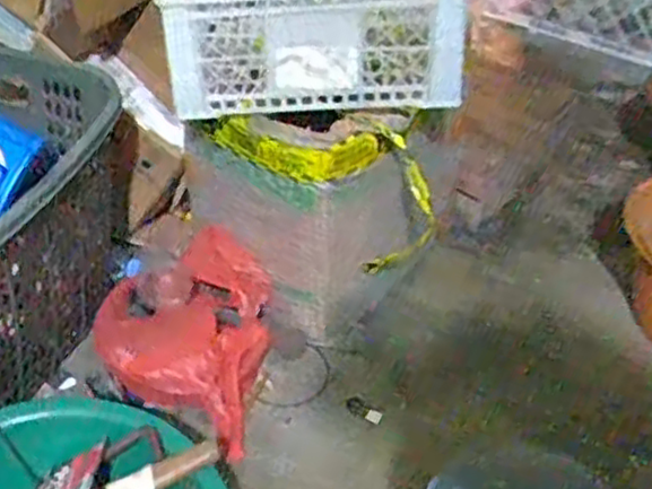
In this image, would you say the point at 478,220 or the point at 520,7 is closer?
the point at 478,220

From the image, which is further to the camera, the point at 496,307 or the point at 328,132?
the point at 496,307

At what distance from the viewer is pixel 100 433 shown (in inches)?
31.89

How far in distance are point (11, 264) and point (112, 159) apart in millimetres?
301

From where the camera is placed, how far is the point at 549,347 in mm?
1070

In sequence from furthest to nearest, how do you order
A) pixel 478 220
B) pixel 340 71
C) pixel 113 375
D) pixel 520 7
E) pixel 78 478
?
pixel 520 7, pixel 478 220, pixel 113 375, pixel 340 71, pixel 78 478

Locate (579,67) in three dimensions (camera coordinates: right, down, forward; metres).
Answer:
(0.436, -0.311, 1.448)

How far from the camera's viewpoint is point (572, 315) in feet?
3.485

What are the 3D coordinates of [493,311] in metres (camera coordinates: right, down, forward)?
(0.212, 0.085, 1.058)

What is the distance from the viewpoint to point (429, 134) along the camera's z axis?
3.481 ft

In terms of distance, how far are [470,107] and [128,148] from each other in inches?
18.86

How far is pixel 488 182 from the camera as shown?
1171 mm

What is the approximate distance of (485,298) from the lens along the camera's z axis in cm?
105.0

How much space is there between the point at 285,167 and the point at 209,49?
0.501 feet

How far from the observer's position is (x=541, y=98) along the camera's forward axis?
1264mm

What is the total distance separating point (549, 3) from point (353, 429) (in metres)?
1.019

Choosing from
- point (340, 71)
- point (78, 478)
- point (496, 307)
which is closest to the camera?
point (78, 478)

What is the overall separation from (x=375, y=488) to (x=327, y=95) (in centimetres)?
45.7

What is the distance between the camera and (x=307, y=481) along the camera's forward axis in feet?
2.977

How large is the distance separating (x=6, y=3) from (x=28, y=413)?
0.620m

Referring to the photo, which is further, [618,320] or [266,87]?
[618,320]

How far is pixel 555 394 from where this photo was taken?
3.582 ft

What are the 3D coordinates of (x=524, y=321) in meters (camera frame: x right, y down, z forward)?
(0.253, 0.099, 1.066)
